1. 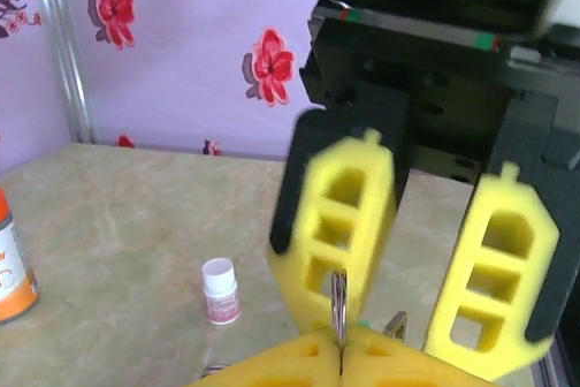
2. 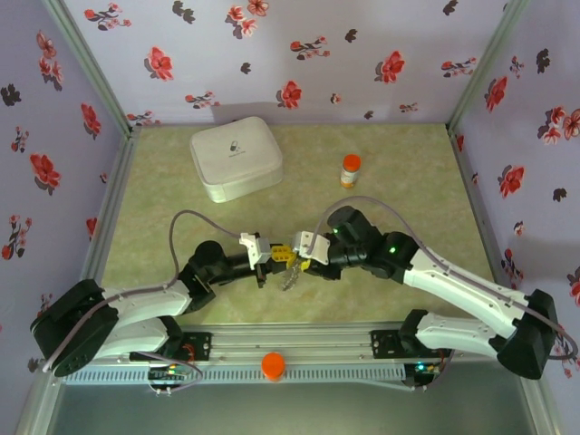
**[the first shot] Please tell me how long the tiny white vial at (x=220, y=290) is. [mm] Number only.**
58

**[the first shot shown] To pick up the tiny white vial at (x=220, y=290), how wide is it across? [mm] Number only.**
27

